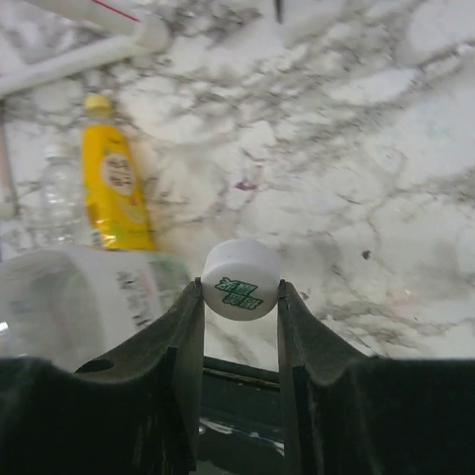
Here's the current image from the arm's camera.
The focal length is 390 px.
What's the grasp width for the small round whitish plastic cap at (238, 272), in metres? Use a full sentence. The breadth of the small round whitish plastic cap at (238, 272) is about 0.028 metres.
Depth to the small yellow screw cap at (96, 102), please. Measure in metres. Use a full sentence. From the lens, the small yellow screw cap at (96, 102) is about 0.474 metres away.
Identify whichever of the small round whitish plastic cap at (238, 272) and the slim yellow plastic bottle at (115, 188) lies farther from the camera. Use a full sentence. Looking at the small round whitish plastic cap at (238, 272) and the slim yellow plastic bottle at (115, 188), the one further back is the slim yellow plastic bottle.
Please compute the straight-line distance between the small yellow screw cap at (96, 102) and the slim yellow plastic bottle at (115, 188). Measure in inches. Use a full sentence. The segment joining the small yellow screw cap at (96, 102) and the slim yellow plastic bottle at (115, 188) has a length of 4.7 inches.
